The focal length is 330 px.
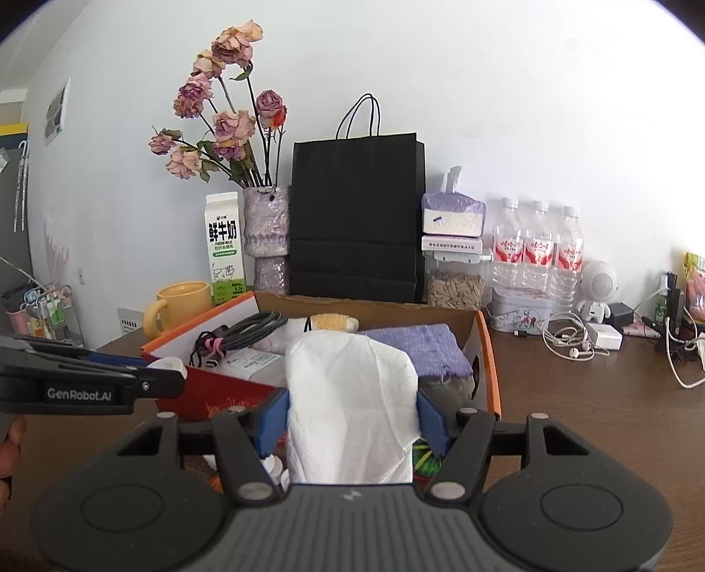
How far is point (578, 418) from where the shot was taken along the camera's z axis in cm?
28.3

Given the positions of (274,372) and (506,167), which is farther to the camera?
(506,167)

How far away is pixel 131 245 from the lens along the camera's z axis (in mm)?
994

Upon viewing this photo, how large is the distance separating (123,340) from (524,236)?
2.502 ft

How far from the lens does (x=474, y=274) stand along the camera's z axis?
20.68 inches

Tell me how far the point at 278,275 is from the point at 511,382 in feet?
1.670

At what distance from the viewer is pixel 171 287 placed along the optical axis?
0.515m

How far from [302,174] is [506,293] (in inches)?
17.13

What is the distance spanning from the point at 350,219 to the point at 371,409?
0.500 metres

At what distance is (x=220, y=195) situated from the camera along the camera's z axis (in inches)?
24.60

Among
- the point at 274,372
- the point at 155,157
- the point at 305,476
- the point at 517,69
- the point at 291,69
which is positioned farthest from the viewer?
the point at 155,157

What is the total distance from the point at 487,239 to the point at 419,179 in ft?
0.598

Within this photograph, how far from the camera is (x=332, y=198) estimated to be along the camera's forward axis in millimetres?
585

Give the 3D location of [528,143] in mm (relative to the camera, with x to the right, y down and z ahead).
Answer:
(344, -345, 513)

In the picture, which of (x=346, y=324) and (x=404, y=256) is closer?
(x=346, y=324)

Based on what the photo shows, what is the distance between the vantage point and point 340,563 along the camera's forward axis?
0.126 ft

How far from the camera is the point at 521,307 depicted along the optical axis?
497 mm

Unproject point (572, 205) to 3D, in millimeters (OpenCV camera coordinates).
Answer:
(437, -225, 519)

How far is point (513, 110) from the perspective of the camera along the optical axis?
1.636 ft

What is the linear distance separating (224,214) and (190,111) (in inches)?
10.08

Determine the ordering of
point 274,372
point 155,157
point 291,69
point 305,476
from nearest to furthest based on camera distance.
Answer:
point 305,476 → point 274,372 → point 291,69 → point 155,157

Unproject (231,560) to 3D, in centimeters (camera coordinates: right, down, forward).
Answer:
(-1.8, 3.6, 3.7)
